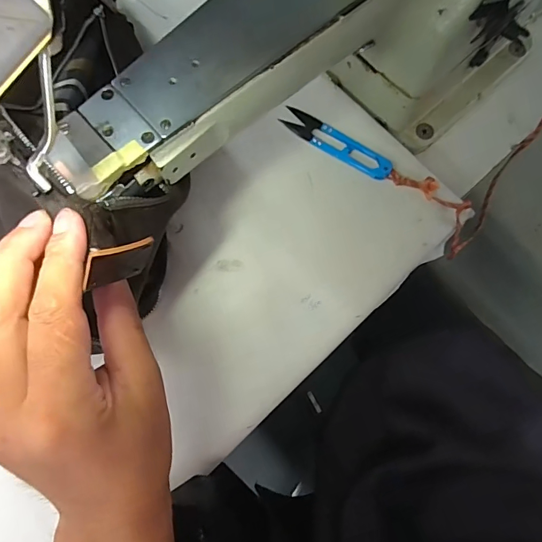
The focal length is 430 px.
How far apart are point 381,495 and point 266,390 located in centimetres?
21.5

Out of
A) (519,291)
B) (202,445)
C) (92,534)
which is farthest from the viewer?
(519,291)

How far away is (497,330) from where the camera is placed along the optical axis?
31.58 inches

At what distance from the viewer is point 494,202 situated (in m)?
0.61

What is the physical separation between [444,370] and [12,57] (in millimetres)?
465

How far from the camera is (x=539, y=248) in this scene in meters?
0.58

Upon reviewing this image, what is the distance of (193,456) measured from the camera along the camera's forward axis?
30.3 cm

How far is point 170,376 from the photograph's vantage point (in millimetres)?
315

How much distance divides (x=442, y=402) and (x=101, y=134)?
409 millimetres

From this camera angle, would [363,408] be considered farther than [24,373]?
Yes

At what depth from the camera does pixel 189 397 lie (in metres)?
0.31

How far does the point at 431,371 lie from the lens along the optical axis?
0.47m

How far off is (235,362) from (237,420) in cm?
4.2

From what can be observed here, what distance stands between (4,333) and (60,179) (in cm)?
7.7

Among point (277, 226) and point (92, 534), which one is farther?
point (277, 226)

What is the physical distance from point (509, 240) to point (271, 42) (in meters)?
0.52

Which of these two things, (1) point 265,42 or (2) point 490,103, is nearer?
(1) point 265,42

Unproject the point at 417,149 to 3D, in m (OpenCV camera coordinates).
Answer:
(0.128, -0.106, 0.374)

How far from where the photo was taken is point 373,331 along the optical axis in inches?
20.11

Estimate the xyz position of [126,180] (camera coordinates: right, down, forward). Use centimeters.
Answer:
(-7.4, -4.7, 22.0)

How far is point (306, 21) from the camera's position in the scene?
23.1cm

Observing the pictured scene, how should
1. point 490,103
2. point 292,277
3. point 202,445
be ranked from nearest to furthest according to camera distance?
point 202,445 < point 292,277 < point 490,103

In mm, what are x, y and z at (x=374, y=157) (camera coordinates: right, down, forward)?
(84, -92, 347)
